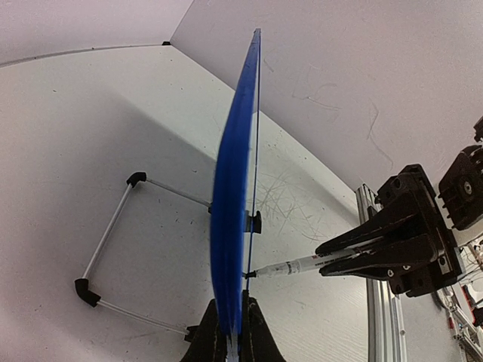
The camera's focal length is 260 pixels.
> Could you tell me how far to the left or right the marker at (297, 265) is from the fingers? Answer in m. Reply in plain English.
The lateral move that lines the hand up with the marker at (297, 265) is 0.040m right.
> What's the approach-axis offset to the marker at (297, 265) from the fingertips? Answer in m. Reply in plain English.
The along-axis distance from the fingertips to the marker at (297, 265) works out to 0.054m.
